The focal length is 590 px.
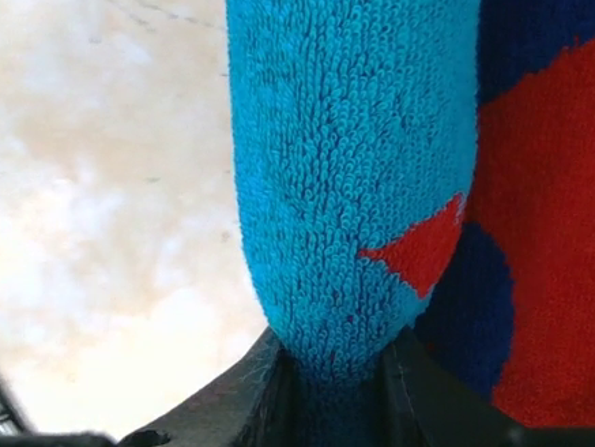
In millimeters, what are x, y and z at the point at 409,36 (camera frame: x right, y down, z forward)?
(19, -31, 98)

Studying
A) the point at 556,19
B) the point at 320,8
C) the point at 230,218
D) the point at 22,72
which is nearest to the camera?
the point at 320,8

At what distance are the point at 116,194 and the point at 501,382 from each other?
13.6 centimetres

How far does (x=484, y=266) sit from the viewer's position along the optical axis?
5.50 inches

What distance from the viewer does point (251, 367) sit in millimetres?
105

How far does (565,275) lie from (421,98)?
64 millimetres

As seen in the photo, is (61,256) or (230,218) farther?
(61,256)

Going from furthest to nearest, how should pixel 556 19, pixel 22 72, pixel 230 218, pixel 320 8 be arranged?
pixel 22 72 → pixel 230 218 → pixel 556 19 → pixel 320 8

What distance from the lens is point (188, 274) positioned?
197 millimetres

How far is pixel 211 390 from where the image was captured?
0.10 m

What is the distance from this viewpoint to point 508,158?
0.449 feet

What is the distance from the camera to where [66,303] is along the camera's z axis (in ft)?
0.72

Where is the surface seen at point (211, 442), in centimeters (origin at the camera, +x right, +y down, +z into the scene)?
(-1.0, 2.7, 7.3)

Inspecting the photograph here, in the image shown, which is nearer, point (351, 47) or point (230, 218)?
point (351, 47)

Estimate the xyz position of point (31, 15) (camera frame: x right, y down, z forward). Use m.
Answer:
(-0.087, -0.068, 0.206)

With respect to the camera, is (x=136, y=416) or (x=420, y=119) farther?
(x=136, y=416)

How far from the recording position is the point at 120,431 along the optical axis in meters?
0.22

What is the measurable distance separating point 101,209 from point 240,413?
13.9cm

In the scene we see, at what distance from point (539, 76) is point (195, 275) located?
4.77 inches

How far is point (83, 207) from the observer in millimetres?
209

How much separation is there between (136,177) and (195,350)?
6.0 cm

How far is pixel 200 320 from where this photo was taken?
19.8 centimetres

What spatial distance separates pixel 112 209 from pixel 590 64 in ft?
0.50
